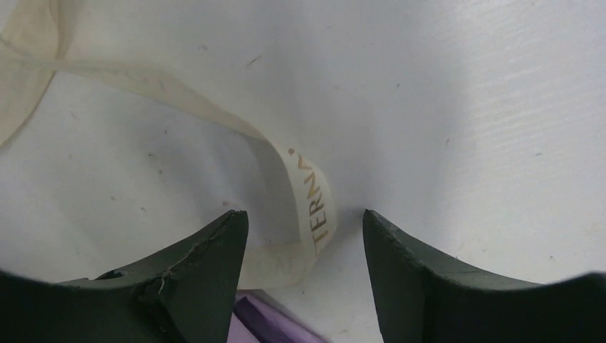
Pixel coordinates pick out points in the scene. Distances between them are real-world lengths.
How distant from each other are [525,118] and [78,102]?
0.196 metres

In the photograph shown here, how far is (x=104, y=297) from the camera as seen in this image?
0.047 meters

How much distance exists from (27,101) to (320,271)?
168 mm

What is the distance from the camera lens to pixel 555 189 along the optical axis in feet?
0.463

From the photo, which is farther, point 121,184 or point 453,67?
point 121,184

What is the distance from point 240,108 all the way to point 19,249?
0.608 feet

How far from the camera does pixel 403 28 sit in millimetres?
114

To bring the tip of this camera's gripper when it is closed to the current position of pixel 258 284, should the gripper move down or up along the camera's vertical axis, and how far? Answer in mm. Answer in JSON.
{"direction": "down", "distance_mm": 42}

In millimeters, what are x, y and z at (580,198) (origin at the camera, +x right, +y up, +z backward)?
(125, -8, -142)

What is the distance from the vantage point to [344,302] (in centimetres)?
19.3

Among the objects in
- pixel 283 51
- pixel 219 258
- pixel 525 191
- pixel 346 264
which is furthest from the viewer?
pixel 346 264

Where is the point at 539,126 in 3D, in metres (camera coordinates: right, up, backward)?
(0.096, 0.022, -0.128)

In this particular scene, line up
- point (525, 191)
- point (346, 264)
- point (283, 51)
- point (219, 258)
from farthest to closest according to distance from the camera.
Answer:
point (346, 264), point (525, 191), point (283, 51), point (219, 258)

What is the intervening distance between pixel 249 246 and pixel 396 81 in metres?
0.111

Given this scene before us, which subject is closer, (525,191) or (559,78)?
(559,78)

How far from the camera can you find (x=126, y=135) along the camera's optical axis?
5.81 inches

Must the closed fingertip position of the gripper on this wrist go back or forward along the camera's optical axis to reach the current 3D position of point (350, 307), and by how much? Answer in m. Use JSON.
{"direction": "forward", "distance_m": 0.046}

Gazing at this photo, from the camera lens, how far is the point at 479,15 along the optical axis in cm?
11.0

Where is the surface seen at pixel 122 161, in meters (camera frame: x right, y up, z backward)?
(-0.093, 0.009, -0.155)

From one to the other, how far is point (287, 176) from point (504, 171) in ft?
0.324

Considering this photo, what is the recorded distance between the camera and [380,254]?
111 millimetres

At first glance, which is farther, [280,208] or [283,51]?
[280,208]

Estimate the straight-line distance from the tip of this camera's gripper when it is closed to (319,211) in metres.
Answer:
0.007

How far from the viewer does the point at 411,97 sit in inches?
4.99

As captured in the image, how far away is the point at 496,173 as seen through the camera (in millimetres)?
140

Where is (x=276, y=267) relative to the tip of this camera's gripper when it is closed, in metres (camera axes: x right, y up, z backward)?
(-0.016, -0.030, -0.023)

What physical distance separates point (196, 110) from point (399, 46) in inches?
3.49
